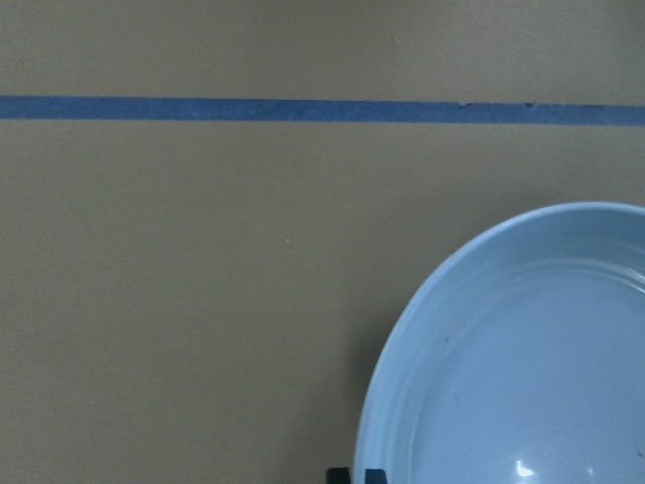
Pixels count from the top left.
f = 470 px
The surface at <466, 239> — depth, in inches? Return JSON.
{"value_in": 7.8}
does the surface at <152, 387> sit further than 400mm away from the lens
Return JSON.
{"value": false}
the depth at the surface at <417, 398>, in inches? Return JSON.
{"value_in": 6.9}
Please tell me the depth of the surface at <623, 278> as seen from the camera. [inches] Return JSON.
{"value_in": 7.4}
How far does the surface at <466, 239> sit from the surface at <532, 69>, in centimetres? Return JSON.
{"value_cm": 8.8}
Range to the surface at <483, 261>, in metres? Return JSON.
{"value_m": 0.176}
